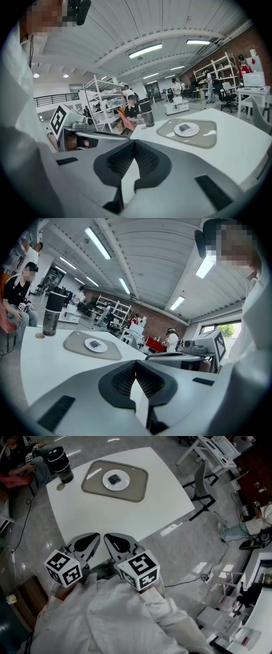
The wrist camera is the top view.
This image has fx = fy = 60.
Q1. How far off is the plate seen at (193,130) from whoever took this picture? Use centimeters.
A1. 28.9 cm

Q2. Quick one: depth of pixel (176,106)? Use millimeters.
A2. 2490 mm

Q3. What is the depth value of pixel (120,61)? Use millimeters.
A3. 2588 mm

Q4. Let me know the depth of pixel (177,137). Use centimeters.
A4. 30.1 cm

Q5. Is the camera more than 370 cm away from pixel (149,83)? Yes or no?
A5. yes

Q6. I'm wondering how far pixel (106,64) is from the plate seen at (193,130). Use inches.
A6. 132.3 in

